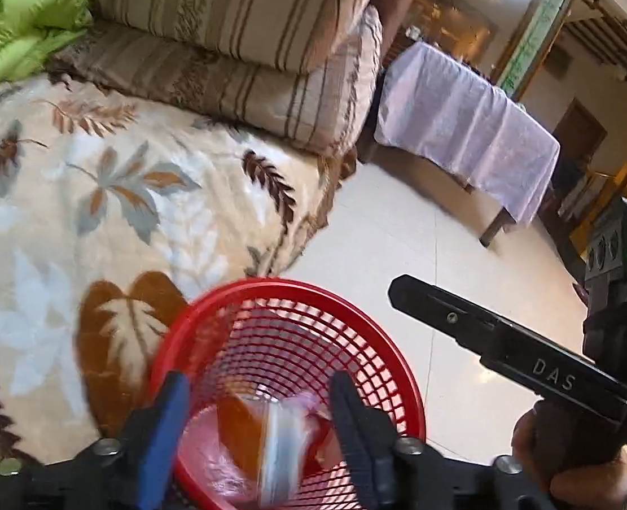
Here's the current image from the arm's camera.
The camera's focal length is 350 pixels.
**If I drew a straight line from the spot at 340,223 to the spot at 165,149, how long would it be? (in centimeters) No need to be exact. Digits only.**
96

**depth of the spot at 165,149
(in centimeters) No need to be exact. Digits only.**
38

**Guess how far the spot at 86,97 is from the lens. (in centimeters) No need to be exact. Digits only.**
42

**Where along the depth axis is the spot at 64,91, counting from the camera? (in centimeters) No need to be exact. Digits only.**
41

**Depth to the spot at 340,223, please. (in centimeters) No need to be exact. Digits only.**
130

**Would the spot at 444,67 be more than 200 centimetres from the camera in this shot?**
no

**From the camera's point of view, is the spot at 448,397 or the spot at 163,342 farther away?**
spot at 448,397

